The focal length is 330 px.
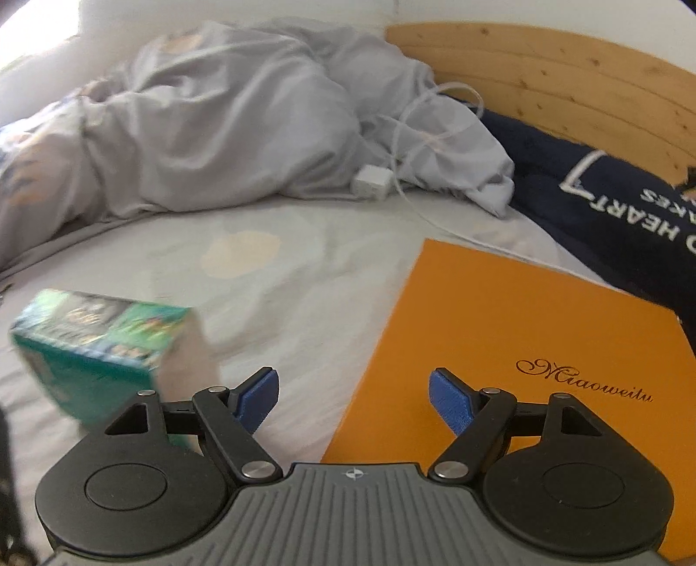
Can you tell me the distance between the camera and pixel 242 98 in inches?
17.16

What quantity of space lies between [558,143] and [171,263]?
0.671m

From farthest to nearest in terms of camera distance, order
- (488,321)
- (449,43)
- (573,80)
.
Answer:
(449,43) → (573,80) → (488,321)

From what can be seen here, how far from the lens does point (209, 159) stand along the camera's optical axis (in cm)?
42.3

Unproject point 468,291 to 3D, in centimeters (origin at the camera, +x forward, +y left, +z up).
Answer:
(23.2, -8.2, 0.6)

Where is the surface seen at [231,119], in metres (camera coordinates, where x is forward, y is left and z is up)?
(0.428, 0.198, 0.281)

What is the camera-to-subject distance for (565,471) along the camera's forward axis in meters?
0.053

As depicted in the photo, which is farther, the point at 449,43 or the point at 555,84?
the point at 449,43

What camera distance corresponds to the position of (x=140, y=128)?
1.308 ft

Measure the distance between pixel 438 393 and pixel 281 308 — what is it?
194 mm

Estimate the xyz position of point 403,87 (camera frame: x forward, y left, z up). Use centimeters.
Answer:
(59.8, -10.1, 45.9)

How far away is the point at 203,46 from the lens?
482 mm

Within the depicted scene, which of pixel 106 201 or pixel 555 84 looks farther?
pixel 555 84

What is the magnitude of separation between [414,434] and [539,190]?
0.503 meters

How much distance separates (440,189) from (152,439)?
1.791ft

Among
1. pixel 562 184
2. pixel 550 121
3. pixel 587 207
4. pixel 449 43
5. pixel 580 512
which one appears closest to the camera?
pixel 580 512

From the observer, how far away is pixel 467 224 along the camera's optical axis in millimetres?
450

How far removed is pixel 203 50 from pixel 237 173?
34.3cm

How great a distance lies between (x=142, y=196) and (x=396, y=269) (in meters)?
0.426

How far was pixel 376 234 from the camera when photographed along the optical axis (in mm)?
406

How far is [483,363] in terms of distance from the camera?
0.579 feet

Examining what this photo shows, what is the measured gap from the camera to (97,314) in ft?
0.440

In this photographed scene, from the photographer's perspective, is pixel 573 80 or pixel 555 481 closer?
pixel 555 481
